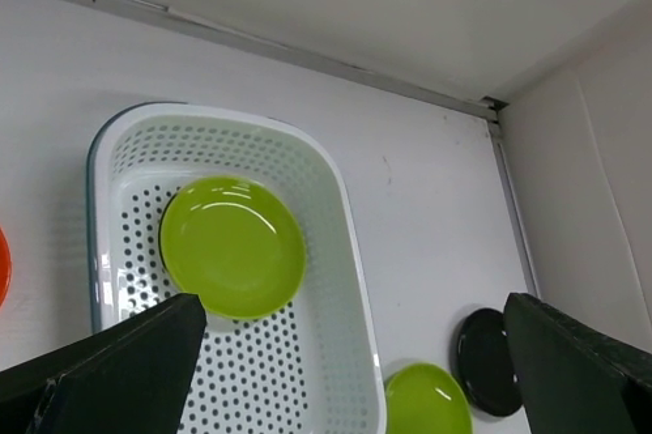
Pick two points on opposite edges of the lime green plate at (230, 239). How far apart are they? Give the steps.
True size ~ 14.9 cm
Edges: (172, 200), (294, 293)
Size in the image = sqrt((294 - 172)**2 + (293 - 200)**2) = 153 px
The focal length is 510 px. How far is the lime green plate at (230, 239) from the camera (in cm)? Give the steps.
Distance = focal length * true size / size in the image = 510 * 14.9 / 153 = 49.7 cm
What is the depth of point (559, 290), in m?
0.869
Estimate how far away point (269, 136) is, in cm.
51.1
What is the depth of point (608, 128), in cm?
80.6
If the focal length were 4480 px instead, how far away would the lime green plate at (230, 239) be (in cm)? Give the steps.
Distance = focal length * true size / size in the image = 4480 * 14.9 / 153 = 436.3 cm
